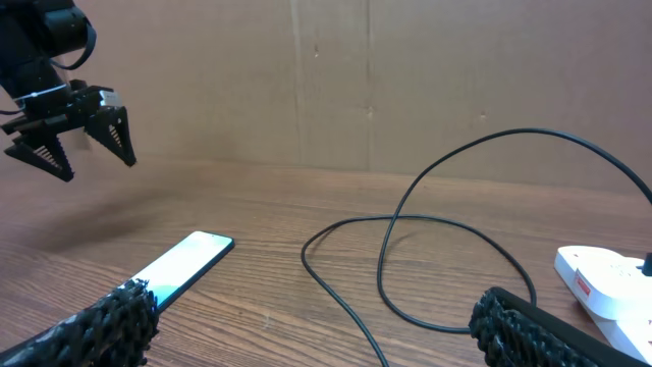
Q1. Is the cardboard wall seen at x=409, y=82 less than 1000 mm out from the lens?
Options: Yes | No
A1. Yes

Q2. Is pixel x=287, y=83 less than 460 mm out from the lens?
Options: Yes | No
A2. No

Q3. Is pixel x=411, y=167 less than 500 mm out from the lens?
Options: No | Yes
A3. No

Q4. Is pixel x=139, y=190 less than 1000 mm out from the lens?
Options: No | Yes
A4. Yes

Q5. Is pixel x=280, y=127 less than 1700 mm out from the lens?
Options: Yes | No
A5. Yes

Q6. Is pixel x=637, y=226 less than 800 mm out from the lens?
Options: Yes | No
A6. Yes

